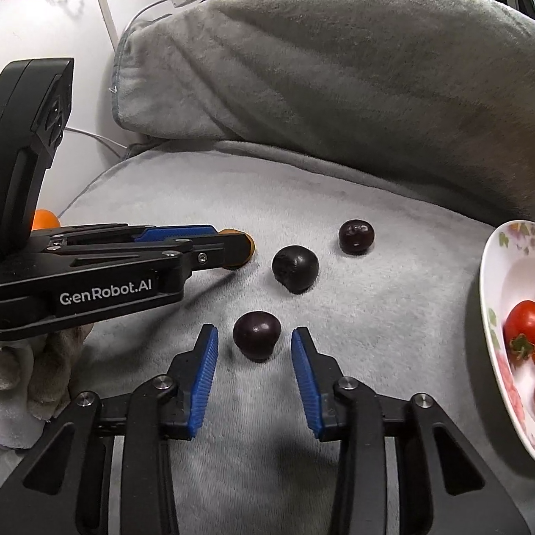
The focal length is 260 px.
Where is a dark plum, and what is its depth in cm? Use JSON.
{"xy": [256, 335], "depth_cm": 12.3}
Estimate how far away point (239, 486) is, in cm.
8.9
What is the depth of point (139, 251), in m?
0.096
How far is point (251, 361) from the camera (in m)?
0.133
